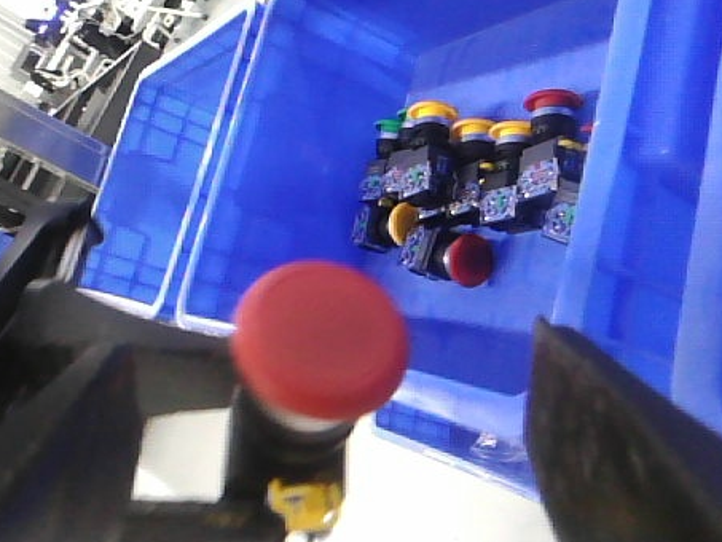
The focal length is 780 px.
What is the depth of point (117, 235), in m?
1.076
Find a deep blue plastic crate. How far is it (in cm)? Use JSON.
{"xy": [152, 196], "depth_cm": 109.9}
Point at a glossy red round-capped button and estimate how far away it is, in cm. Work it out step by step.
Position in the image: (317, 340)
Endpoints: (236, 328), (407, 352)
Span in the image = √((407 − 236)² + (352 − 328)²) = 173 px
True span ≈ 3.5 cm
Depth = focal length × true span ÷ span in the image = 780 × 3.5 ÷ 173 = 15.8 cm
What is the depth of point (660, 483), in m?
0.076
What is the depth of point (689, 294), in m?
0.244
